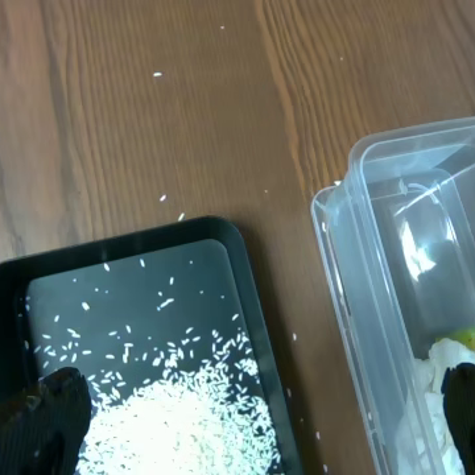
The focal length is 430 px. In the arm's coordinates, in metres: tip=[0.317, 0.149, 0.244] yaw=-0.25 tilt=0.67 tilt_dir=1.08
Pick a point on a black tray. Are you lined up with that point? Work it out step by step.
Black tray: at (36, 288)
Going straight down, the gripper lands at: (200, 340)
Gap right in the image ~ -0.125 m
Gap up in the image ~ 0.038 m
Image right, in the arm's axes = (cos(yaw), sin(yaw)) = (cos(-0.25), sin(-0.25)) = (0.969, -0.247)
Image up, in the arm's axes = (-sin(yaw), cos(yaw)) = (0.247, 0.969)
Move = gap right * image right + gap up * image up = -0.125 * (0.969, -0.247) + 0.038 * (0.247, 0.969) = (-0.112, 0.068) m
Goal = tip + move = (0.317, 0.149) + (-0.112, 0.068) = (0.205, 0.217) m
Length of the move = sqrt((-0.112)**2 + 0.068**2) = 0.131 m
Lined up (within 0.02 m)? 0.131 >= 0.02, so no
